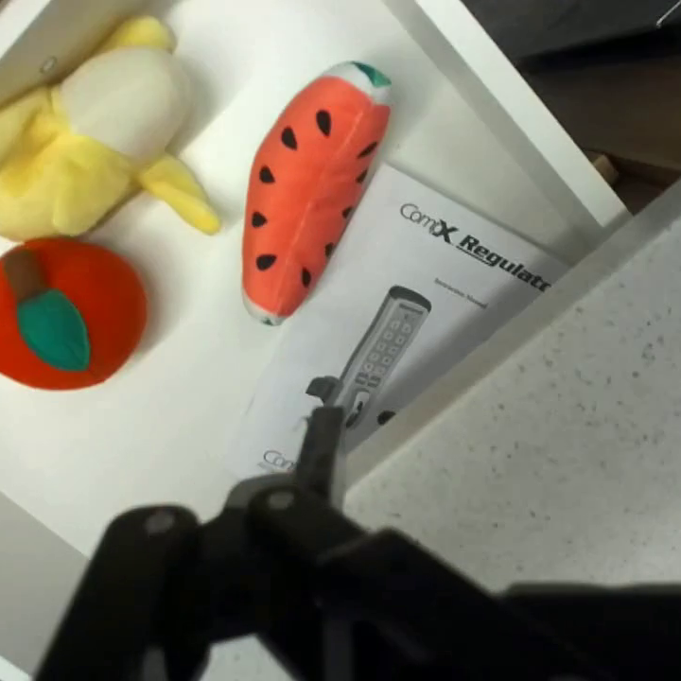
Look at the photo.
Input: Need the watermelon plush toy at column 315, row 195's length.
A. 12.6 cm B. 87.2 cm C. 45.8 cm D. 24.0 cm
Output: A
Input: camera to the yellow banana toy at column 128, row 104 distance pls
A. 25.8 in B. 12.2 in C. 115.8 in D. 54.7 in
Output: B
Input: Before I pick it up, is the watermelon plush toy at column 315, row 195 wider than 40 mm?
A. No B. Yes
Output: B
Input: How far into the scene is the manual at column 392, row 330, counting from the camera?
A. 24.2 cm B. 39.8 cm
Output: B
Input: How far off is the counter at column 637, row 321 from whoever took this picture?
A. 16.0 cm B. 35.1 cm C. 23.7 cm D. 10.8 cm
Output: C
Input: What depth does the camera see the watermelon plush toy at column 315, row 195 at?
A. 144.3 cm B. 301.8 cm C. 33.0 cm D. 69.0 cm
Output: C
